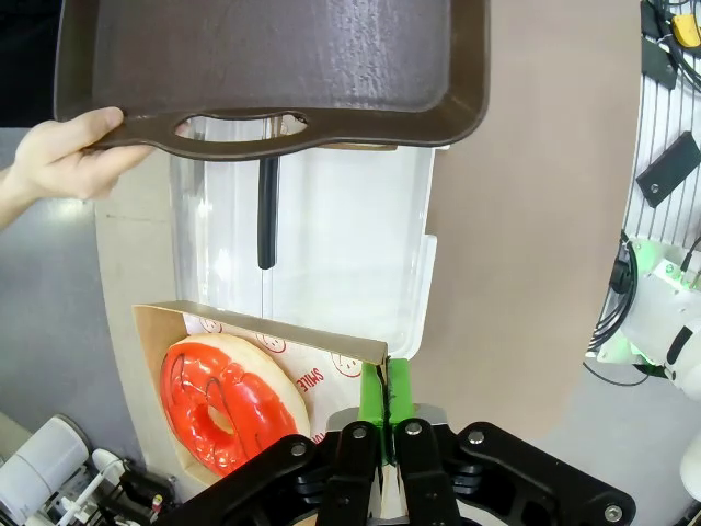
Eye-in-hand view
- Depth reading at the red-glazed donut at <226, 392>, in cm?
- About 16.7 cm.
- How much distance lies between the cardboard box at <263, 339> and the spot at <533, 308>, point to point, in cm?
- About 41.0 cm.
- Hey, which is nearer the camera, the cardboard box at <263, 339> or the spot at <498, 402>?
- The cardboard box at <263, 339>.
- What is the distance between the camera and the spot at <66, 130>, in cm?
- About 20.1 cm.
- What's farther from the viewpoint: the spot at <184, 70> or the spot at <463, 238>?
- The spot at <463, 238>.
